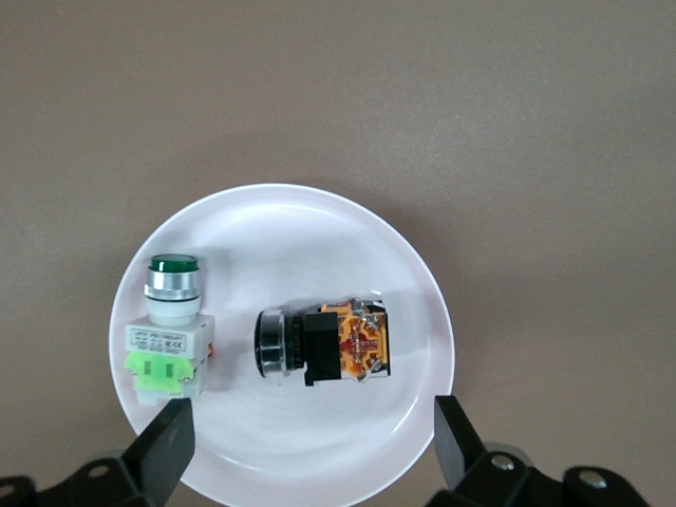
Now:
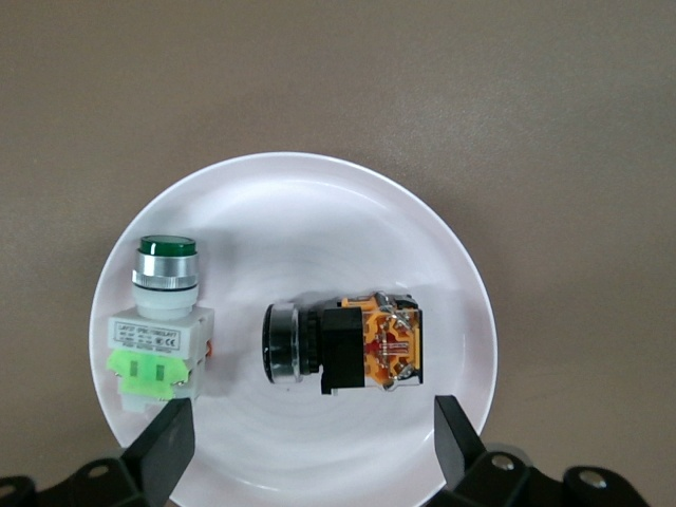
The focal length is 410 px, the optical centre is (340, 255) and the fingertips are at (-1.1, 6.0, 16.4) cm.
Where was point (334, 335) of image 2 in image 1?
[314, 336]
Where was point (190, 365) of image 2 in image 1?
[195, 364]
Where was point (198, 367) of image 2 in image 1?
[201, 365]
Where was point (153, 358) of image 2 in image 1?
[163, 358]
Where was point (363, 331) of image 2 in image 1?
[339, 332]
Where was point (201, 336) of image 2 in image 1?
[203, 339]
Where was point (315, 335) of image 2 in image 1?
[298, 336]
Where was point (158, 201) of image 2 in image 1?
[166, 225]
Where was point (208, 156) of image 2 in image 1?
[207, 186]
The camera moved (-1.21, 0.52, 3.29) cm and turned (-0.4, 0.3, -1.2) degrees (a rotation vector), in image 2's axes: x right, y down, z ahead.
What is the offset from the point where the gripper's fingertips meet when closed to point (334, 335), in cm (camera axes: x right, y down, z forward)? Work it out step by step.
Match in image 1: (314, 336)
Lens distortion: small
With the camera's turn undone = (314, 336) rotated by (0.4, -0.3, 1.2) degrees = (310, 332)
Parallax in x = 310 - 334 = -24 px
Pixels from centre = 310 - 340 = -30 px
Depth = (focal length · move right - pixels from centre · move ahead) / parallax = (410 · (-1.21) - (-30) · 3.29) / (-24) = (-496.1 - (-98.7)) / (-24) = -397.4 / (-24) = 16.6 cm
Right of the camera = (x - centre x) · depth / focal length = (334 - 340) · 16.6 / 410 = -0.2 cm
Down from the camera = (y - centre y) · depth / focal length = (335 - 255) · 16.6 / 410 = 3.2 cm
From the fingertips = (right, down, depth) - fingertips = (-0.2, 3.2, 16.6) - (-1.1, 6.0, 16.4) = (0.9, -2.8, 0.2) cm
If I closed now, would that point be between the fingertips? no
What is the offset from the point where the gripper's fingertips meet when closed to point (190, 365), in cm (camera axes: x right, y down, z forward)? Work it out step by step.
Match in image 1: (195, 364)
Lens distortion: small
With the camera's turn undone = (195, 364) rotated by (0.4, -0.3, 1.2) degrees = (191, 358)
Parallax in y = 358 - 365 = -7 px, too small to triangulate
Depth by eye ≈ 18.0 cm
Right of the camera = (x - centre x) · depth / focal length = (190 - 340) · 18.0 / 410 = -6.6 cm
Down from the camera = (y - centre y) · depth / focal length = (365 - 255) · 18.0 / 410 = 4.8 cm
From the fingertips = (right, down, depth) - fingertips = (-6.6, 4.8, 18.0) - (-1.1, 6.0, 16.4) = (-5.5, -1.2, 1.6) cm
If I closed now, would that point be between the fingertips? no
